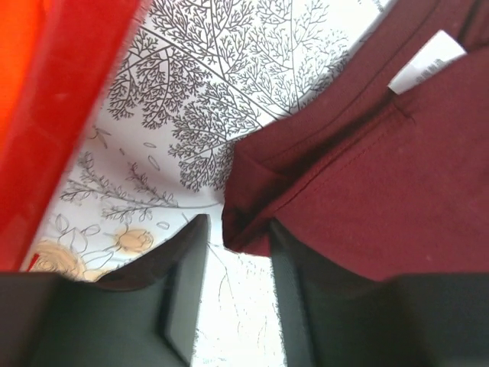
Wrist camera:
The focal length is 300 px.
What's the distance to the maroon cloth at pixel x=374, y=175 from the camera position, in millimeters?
159 millimeters from the camera.

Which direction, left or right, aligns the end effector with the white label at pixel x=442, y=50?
Right for the white label at pixel x=442, y=50.

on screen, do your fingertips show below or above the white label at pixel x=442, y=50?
In the image, the fingertips are below the white label at pixel x=442, y=50.

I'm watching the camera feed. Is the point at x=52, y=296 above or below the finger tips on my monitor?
The point at x=52, y=296 appears below the finger tips in the camera image.

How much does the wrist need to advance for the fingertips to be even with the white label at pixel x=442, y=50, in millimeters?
Approx. 50 millimeters.

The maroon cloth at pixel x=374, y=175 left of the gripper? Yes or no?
No.

